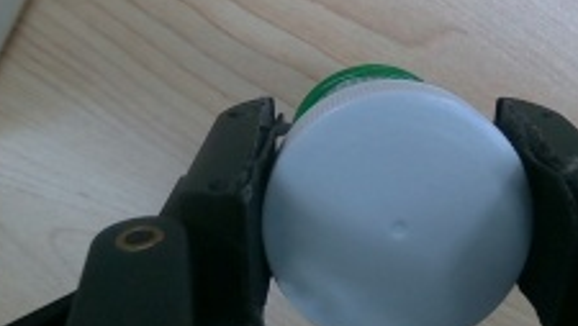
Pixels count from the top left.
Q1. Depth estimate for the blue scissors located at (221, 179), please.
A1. I can't see the blue scissors here.

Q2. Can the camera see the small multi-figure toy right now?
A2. Nope.

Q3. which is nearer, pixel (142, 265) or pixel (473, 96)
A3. Pixel (142, 265).

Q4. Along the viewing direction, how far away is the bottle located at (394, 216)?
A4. It's roughly 8.3 centimetres from the lens.

